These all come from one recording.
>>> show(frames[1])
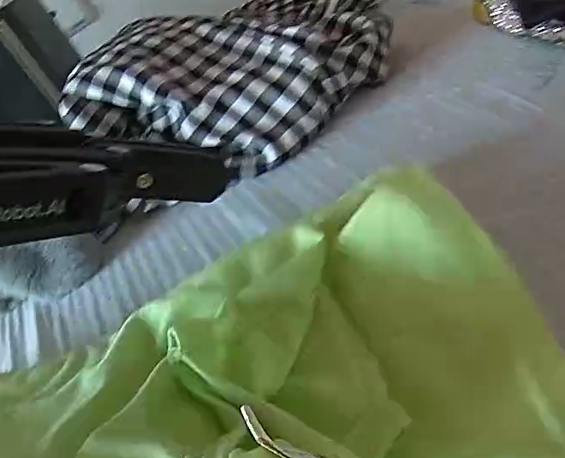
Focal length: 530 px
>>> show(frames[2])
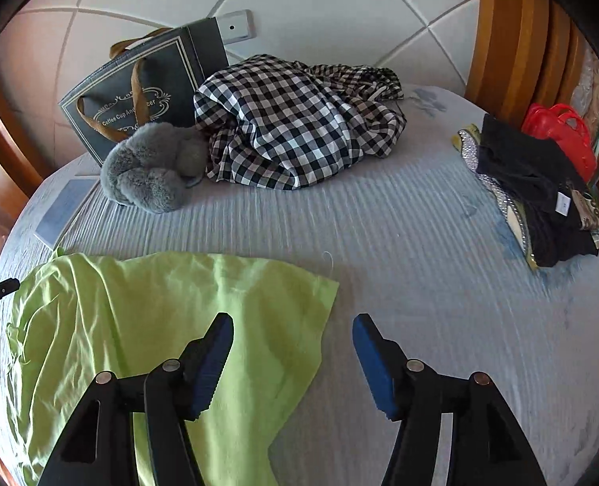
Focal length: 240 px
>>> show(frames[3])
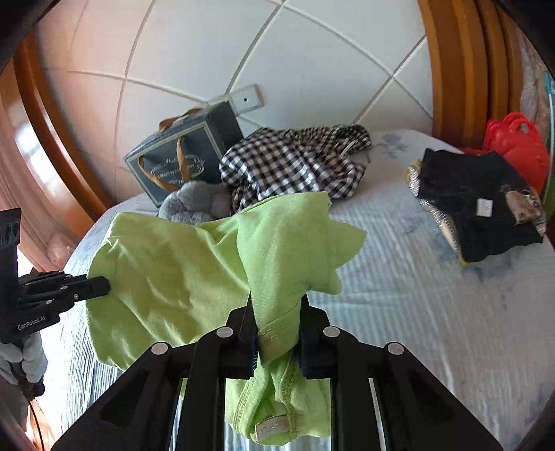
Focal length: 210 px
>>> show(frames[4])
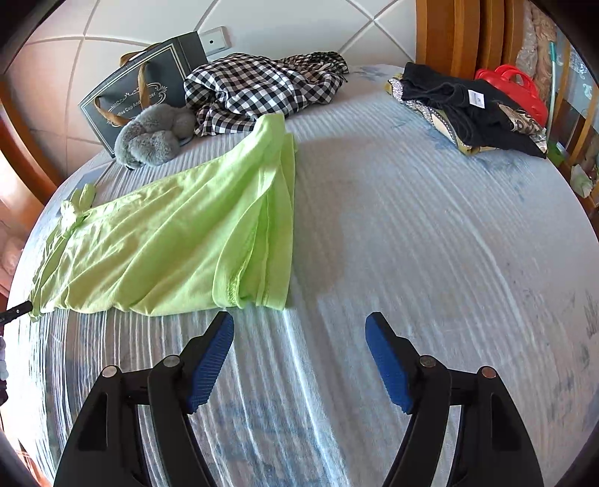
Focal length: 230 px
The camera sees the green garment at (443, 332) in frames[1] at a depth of 18.1 cm.
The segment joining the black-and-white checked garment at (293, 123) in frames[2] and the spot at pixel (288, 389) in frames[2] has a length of 23.7 cm.
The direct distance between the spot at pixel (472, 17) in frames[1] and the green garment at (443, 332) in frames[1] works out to 35.6 cm.
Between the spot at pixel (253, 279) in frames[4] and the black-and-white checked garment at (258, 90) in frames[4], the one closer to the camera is the spot at pixel (253, 279) in frames[4].
